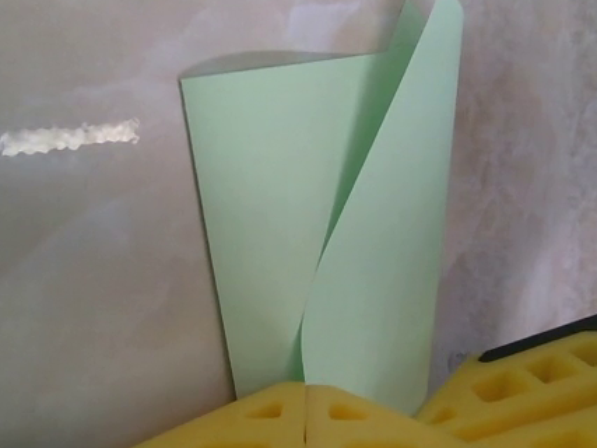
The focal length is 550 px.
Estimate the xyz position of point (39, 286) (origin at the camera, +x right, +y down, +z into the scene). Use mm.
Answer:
(-30, 7, 63)

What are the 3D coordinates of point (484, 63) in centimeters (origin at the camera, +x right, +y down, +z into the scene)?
(5.2, -4.5, 15.2)

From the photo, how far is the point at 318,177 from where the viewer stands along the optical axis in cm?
9.5

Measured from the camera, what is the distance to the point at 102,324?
0.070 m

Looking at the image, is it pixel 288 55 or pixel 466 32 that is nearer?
pixel 288 55

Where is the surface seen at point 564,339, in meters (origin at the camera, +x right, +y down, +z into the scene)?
(0.055, 0.024, 0.113)

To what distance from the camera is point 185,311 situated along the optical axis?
0.080m

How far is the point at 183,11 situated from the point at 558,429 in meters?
0.081

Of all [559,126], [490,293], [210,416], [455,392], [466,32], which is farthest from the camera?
[559,126]

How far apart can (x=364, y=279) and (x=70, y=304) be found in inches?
2.18

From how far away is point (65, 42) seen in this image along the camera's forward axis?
0.204 feet

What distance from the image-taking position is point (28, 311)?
63mm

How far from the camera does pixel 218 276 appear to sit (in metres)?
0.084

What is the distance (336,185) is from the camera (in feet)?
0.322

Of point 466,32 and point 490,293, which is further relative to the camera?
point 490,293

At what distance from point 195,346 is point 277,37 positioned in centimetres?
5.0

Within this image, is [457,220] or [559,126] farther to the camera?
[559,126]

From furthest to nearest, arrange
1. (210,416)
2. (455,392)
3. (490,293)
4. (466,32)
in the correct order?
(490,293)
(466,32)
(455,392)
(210,416)

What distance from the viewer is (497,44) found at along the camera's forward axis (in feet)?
0.516

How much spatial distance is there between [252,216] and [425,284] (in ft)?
0.171

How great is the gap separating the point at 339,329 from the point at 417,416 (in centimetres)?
2.1

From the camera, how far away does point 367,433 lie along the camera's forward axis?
0.239ft
